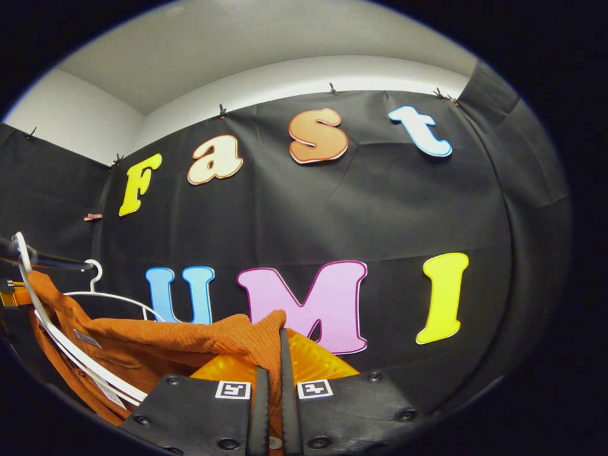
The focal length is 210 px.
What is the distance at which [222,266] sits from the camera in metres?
0.540

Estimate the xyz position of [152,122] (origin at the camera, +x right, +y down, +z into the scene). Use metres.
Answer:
(-1.402, -1.205, 1.285)

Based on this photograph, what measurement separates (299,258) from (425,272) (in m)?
0.336

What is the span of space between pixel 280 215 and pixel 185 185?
40.3cm

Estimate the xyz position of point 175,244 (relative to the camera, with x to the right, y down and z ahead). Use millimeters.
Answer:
(-434, 61, 584)

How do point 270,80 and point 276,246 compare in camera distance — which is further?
point 270,80

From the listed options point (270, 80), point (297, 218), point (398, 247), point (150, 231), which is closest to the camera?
point (398, 247)

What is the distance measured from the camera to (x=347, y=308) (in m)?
0.449

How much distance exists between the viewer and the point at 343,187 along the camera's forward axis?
54.5 cm

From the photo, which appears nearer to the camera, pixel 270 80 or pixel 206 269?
pixel 206 269

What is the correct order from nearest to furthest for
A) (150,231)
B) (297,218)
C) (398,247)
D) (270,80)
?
(398,247) → (297,218) → (150,231) → (270,80)

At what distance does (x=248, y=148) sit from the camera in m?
0.637

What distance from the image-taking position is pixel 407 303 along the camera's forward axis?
42.8 centimetres

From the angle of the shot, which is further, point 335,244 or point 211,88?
point 211,88

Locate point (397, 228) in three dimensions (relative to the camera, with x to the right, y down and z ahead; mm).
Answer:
(245, 1, 488)

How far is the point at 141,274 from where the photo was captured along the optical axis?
57.1cm

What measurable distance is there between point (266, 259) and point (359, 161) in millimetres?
419

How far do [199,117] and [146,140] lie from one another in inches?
23.26

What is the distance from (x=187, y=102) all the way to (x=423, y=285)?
2.154 m

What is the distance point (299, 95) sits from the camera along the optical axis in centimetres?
69.2

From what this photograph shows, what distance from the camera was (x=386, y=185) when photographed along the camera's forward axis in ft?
1.727

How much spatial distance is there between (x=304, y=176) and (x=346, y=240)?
239 millimetres

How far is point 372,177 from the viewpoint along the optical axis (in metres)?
0.540
